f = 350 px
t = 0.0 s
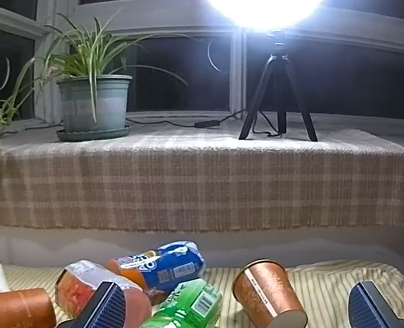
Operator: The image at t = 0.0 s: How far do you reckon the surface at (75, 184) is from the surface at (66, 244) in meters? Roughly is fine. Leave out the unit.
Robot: 0.11
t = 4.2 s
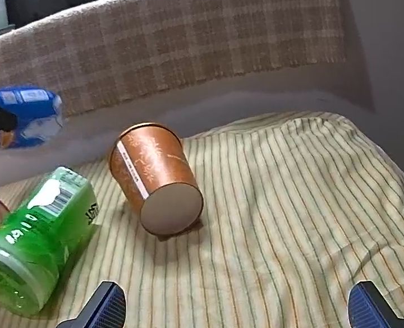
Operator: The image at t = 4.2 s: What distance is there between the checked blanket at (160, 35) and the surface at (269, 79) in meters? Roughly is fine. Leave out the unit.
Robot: 0.15
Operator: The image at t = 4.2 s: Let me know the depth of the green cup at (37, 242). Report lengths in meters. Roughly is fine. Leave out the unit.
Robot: 0.22
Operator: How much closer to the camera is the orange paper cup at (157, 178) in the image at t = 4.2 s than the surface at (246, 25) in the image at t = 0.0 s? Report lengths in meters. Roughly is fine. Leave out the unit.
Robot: 0.31
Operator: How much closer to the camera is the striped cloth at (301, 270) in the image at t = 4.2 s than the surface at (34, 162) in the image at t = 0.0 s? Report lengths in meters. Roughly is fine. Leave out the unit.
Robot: 0.30
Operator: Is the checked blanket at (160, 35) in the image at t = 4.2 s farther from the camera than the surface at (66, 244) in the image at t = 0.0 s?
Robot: No
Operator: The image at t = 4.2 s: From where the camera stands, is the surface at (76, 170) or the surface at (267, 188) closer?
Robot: surface at (267, 188)
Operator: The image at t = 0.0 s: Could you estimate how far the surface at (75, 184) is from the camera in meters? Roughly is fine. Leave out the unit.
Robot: 0.51
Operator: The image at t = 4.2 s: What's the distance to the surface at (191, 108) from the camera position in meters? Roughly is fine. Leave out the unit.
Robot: 0.44
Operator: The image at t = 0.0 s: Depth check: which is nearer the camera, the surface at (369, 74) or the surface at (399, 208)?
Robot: surface at (399, 208)
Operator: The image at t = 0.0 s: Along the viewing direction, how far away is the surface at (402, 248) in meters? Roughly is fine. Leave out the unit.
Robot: 0.52
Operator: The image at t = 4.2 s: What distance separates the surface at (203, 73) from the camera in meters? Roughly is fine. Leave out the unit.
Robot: 0.41
